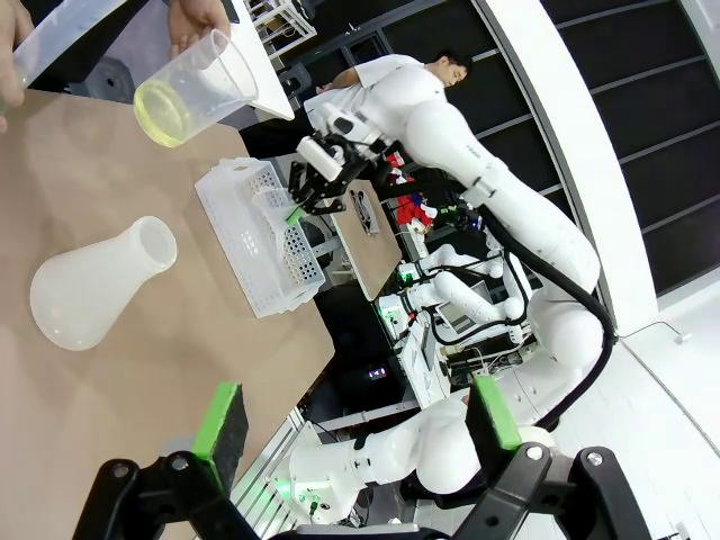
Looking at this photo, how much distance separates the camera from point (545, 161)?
4.30m

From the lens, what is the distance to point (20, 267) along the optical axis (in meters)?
0.31

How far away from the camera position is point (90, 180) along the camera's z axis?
0.44 metres

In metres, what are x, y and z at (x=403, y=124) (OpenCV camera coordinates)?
(0.069, -0.240, 0.604)

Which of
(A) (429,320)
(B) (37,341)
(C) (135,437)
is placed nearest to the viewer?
(B) (37,341)

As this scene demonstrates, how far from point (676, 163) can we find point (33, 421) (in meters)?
5.95

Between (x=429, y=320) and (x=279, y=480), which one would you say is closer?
(x=279, y=480)

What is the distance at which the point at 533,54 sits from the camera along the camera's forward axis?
3.94m

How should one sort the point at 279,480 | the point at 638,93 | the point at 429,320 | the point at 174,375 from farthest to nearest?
the point at 638,93, the point at 429,320, the point at 279,480, the point at 174,375

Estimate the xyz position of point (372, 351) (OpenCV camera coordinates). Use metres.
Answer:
(0.068, 0.368, 2.016)

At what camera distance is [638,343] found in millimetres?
4296

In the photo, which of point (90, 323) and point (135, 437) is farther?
point (135, 437)

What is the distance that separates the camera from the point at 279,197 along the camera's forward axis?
2.765 ft

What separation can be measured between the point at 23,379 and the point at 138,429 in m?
0.15

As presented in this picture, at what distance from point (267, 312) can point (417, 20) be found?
4.85 meters

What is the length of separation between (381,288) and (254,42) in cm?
134.1

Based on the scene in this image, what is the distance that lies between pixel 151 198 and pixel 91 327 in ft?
0.90

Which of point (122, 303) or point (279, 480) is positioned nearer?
point (122, 303)

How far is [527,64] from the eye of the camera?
3988 mm

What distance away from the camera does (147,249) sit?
30.2cm

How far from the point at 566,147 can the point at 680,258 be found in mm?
2293

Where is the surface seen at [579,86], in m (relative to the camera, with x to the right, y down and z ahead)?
(2.593, -2.255, 3.928)

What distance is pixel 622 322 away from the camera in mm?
4539
